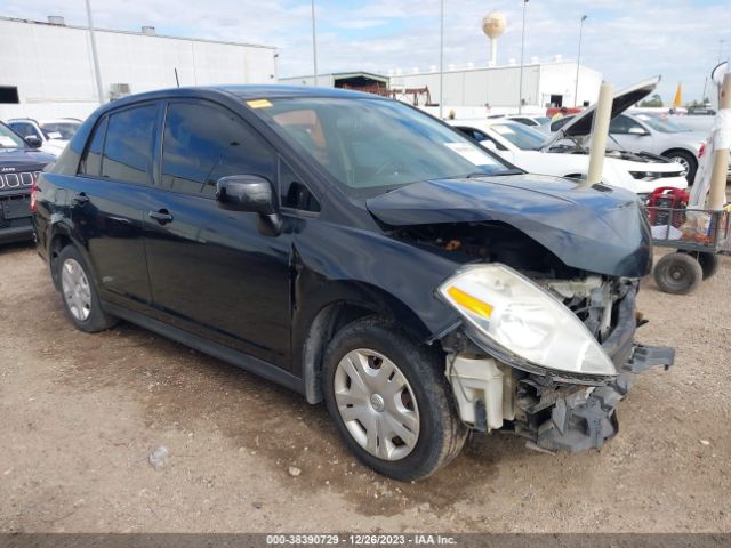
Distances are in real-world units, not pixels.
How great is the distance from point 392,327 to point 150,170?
2047 millimetres

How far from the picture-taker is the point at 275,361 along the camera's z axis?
9.98 feet

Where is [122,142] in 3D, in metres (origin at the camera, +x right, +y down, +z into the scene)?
(-1.64, -0.89, 3.99)

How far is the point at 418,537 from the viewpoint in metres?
2.36

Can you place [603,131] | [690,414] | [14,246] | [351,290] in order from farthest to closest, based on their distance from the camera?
1. [14,246]
2. [603,131]
3. [690,414]
4. [351,290]

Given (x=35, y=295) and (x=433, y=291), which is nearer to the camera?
(x=433, y=291)

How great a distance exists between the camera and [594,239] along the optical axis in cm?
239

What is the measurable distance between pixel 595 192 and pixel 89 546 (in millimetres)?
2677

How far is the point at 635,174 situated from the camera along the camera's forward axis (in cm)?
834

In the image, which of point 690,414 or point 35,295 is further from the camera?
point 35,295

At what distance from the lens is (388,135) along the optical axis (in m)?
3.38

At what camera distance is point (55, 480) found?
278cm

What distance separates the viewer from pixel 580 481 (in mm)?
2688

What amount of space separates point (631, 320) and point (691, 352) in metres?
1.58

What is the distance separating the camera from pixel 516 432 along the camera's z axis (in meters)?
2.43

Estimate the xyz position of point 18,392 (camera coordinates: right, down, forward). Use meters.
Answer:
(-2.17, 0.74, 3.70)

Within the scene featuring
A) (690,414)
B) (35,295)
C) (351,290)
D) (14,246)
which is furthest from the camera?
(14,246)

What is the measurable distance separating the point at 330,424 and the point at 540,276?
138 centimetres

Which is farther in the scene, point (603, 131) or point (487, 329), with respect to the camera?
point (603, 131)

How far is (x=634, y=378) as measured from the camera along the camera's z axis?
3598mm

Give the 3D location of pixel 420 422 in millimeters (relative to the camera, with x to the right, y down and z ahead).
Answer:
(229, 617, 2447)

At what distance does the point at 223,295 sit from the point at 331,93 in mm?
1433

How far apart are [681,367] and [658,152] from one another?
994 centimetres
